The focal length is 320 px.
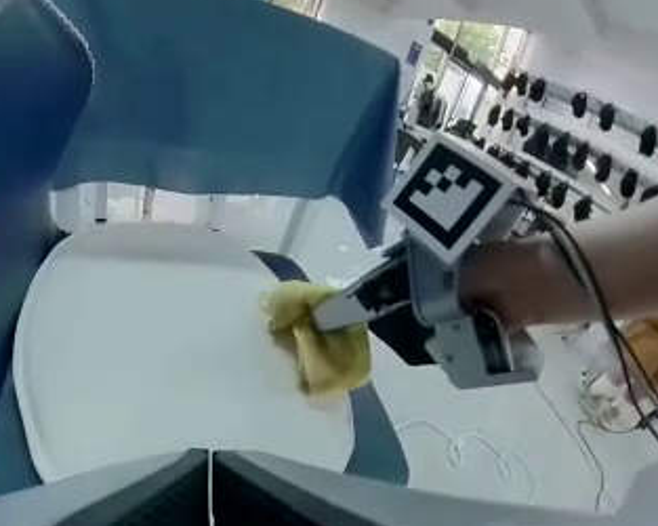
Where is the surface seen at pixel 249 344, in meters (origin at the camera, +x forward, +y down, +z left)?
(0.299, 0.080, 0.075)

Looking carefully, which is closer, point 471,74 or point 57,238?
point 57,238

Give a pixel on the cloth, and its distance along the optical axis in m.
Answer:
(318,341), 0.299 m

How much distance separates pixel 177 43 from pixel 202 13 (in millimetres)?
56

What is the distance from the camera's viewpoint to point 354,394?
1.088ft

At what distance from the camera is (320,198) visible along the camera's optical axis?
26.93 inches

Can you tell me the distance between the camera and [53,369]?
17.1cm

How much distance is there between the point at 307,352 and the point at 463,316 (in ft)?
0.463

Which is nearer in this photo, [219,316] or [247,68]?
[219,316]

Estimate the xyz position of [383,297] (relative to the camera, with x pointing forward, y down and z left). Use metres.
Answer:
(0.253, 0.026, -0.042)

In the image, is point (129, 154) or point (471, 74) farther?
point (471, 74)

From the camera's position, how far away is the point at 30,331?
18.2 cm

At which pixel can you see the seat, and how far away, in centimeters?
[146,367], 22.0 centimeters

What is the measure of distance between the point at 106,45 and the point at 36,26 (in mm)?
159

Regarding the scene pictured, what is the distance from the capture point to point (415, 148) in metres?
2.519

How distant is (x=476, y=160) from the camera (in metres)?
0.205

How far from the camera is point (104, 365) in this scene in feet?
0.655

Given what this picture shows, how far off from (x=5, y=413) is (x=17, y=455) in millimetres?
37

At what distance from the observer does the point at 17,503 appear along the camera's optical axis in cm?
3.7
